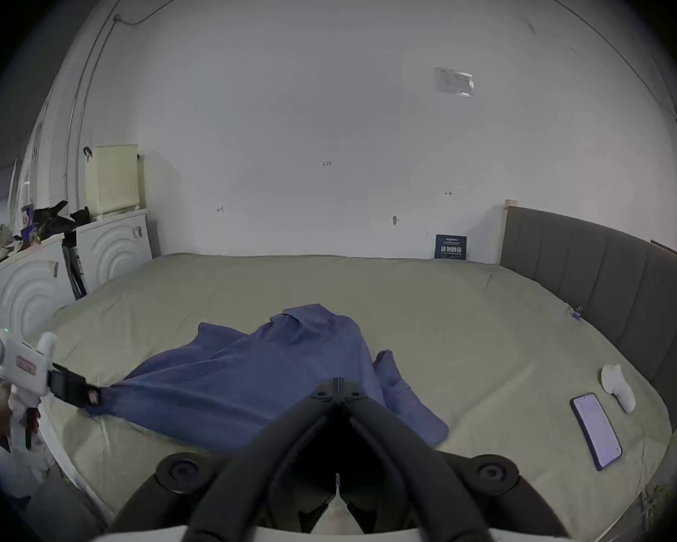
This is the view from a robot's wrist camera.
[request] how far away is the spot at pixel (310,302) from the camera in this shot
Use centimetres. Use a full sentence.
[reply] The camera sees the spot at pixel (310,302) at a depth of 61.6 cm.
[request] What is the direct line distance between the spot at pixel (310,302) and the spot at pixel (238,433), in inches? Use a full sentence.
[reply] The 3D distance between the spot at pixel (310,302) and the spot at pixel (238,433) comes to 16.9 in.
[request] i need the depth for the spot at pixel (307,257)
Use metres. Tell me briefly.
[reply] The depth of the spot at pixel (307,257) is 1.114 m.
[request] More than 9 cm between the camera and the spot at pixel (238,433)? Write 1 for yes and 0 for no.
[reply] 1
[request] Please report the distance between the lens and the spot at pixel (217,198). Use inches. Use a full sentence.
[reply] The range from the camera to the spot at pixel (217,198) is 45.4 in.
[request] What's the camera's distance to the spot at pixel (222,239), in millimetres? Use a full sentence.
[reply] The spot at pixel (222,239) is at a depth of 1224 mm.
